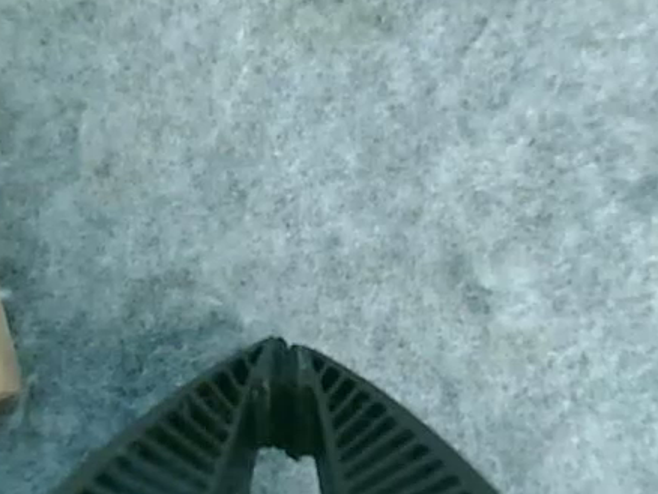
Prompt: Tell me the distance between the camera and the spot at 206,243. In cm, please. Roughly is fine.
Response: 14 cm

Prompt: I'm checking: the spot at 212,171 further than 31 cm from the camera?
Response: No

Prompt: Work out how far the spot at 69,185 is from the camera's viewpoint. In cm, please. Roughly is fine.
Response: 15 cm

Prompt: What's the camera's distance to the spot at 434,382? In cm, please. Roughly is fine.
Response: 13 cm

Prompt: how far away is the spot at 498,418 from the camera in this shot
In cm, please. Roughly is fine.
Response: 13 cm

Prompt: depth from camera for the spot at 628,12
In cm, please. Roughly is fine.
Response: 14 cm

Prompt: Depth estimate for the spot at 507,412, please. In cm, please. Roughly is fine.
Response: 13 cm

